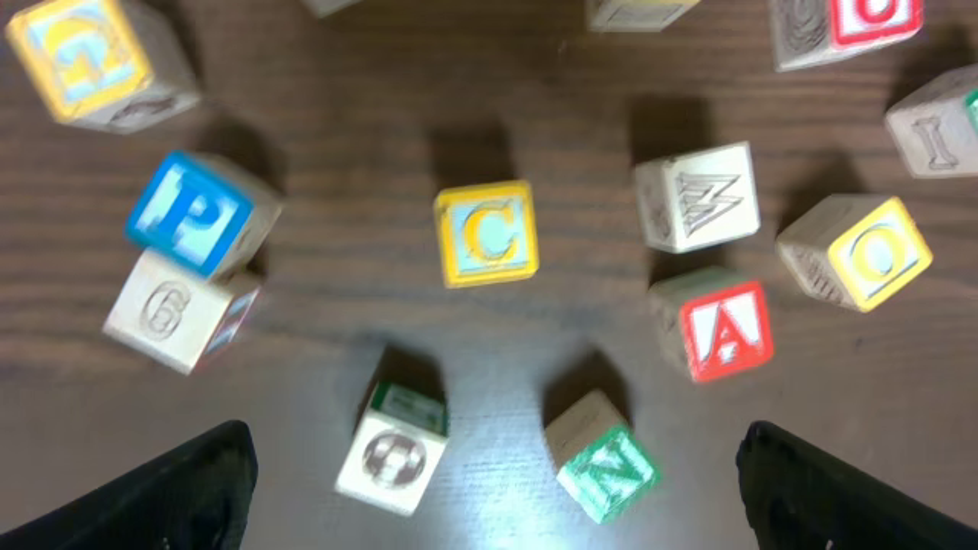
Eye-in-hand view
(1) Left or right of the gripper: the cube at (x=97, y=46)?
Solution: left
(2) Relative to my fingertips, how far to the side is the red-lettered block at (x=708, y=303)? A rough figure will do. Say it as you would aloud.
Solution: right: seven centimetres
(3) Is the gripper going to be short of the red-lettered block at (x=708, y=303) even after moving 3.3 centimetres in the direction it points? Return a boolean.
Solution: true
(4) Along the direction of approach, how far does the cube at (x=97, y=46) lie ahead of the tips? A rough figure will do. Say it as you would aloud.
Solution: eight centimetres
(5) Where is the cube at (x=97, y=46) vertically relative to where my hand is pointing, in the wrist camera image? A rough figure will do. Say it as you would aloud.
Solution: up: seven centimetres
